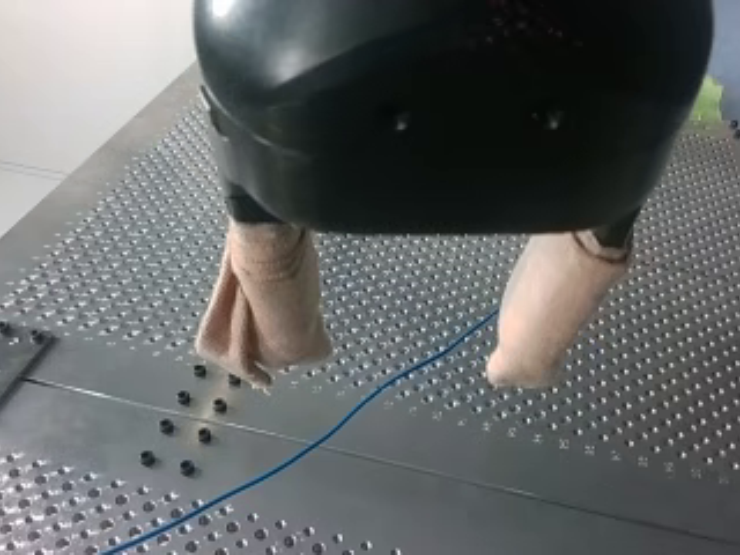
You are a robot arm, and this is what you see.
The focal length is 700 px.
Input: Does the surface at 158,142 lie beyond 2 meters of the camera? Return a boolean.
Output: false
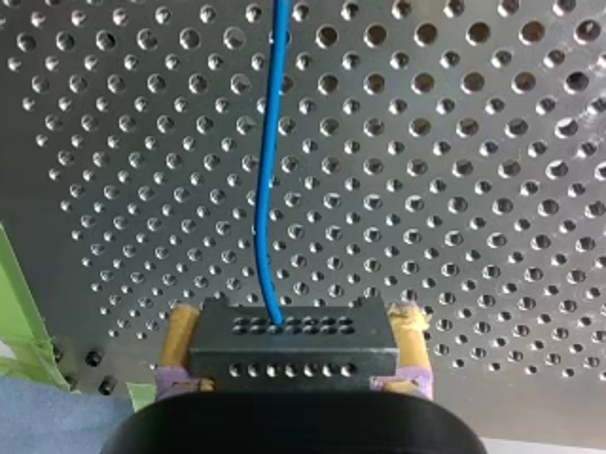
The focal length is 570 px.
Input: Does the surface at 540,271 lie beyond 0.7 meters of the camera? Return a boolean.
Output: false
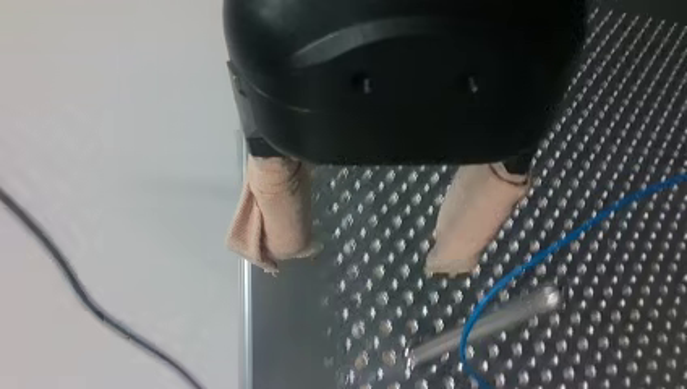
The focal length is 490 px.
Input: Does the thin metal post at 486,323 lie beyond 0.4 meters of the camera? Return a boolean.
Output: false
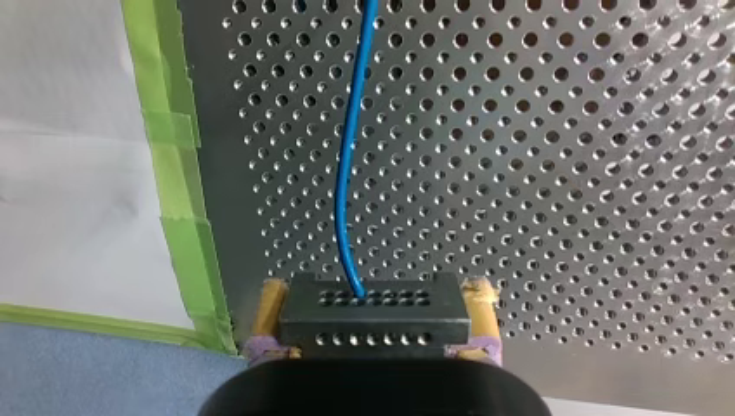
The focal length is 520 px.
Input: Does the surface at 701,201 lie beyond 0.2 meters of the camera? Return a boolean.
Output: true
